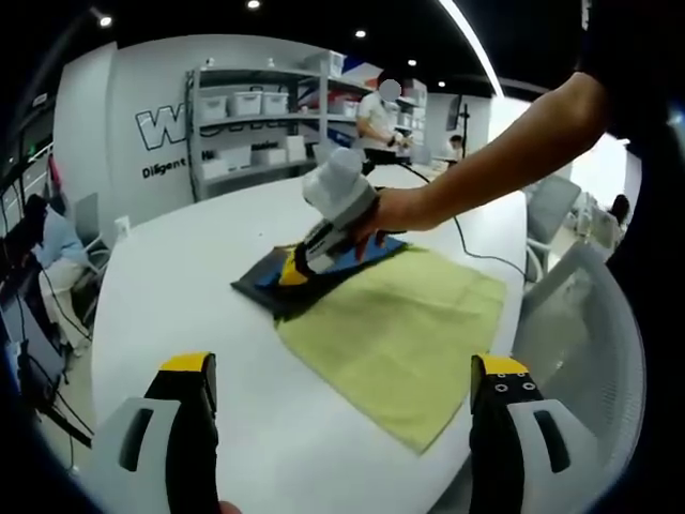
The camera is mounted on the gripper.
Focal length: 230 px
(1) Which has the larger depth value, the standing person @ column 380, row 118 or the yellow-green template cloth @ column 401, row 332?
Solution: standing person
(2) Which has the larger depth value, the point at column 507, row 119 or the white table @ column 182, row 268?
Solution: point at column 507, row 119
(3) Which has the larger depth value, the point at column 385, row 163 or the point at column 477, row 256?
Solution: point at column 385, row 163
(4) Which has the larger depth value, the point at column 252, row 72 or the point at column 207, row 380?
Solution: point at column 252, row 72
